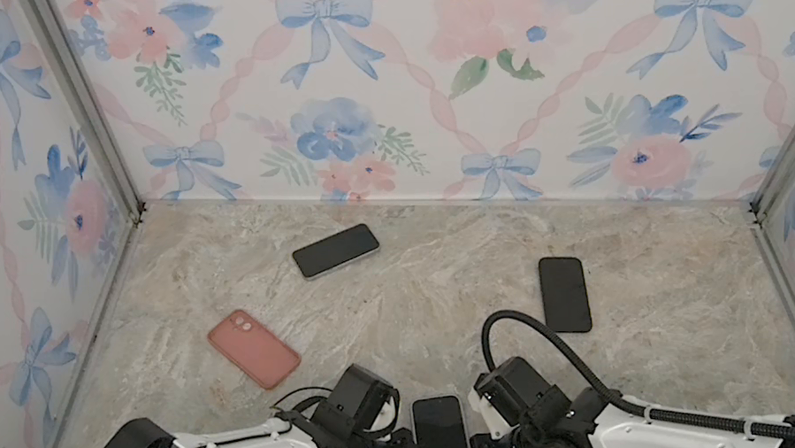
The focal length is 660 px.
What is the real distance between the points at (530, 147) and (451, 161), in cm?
14.2
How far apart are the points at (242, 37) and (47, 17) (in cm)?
27.1
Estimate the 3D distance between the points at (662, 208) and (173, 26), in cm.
90.1
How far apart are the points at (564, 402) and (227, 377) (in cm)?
53.2
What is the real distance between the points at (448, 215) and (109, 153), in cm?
60.7
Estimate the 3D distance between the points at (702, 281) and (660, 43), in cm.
40.0
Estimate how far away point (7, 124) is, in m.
0.90
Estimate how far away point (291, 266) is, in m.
1.14
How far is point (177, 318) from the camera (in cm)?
107.3
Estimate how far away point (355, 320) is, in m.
1.08
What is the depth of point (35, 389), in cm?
95.8
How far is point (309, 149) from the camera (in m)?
1.18
